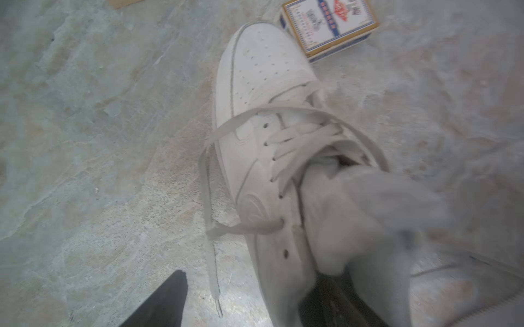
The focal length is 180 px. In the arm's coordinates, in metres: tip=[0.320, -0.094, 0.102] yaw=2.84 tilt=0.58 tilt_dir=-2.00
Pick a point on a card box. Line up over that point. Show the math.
Card box: at (329, 25)
Where the gripper would land: (246, 236)
Gap right in the picture: about 0.081 m
Gap up in the picture: about 0.195 m
Picture right, in the arm's axes = (cos(yaw), sin(yaw)) = (cos(2.84), sin(2.84)) = (-0.955, 0.297)
Picture up, in the arm's axes = (-sin(yaw), cos(yaw)) = (-0.297, -0.955)
Move = gap right * picture right + gap up * picture up = 0.081 * (-0.955, 0.297) + 0.195 * (-0.297, -0.955) = (-0.135, -0.162) m
New position = tip + move = (0.320, -0.094) + (-0.135, -0.162) = (0.185, -0.256) m
Distance to move = sqrt((-0.135)^2 + (-0.162)^2) = 0.211 m
Lined up already (within 0.02 m)? 0.211 >= 0.02, so no
